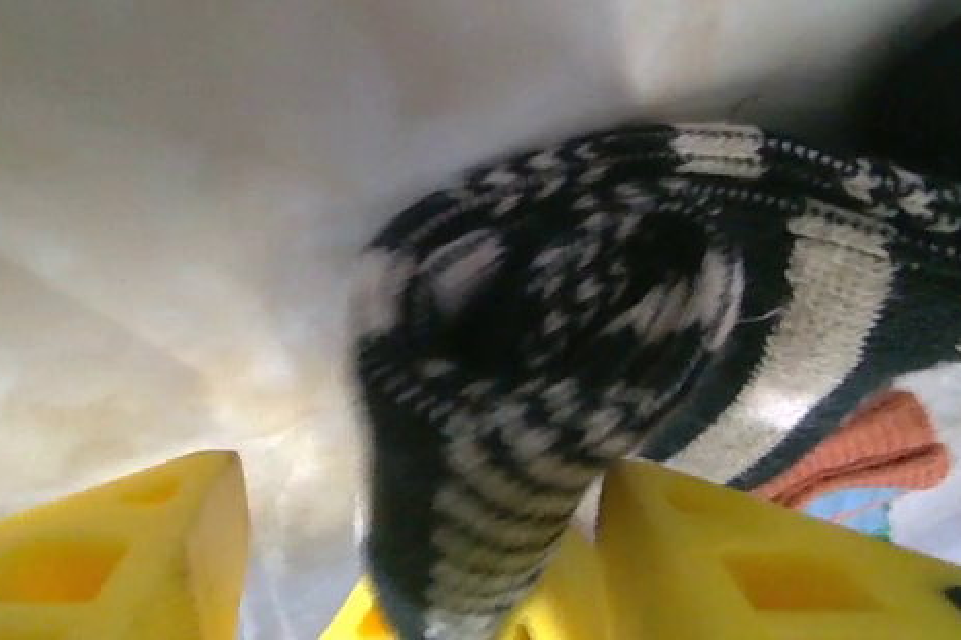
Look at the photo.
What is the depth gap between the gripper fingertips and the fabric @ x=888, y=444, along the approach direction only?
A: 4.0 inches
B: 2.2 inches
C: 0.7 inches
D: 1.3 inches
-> A
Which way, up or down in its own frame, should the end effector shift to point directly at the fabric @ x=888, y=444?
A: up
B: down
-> B
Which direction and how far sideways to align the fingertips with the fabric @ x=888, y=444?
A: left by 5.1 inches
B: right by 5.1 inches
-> B
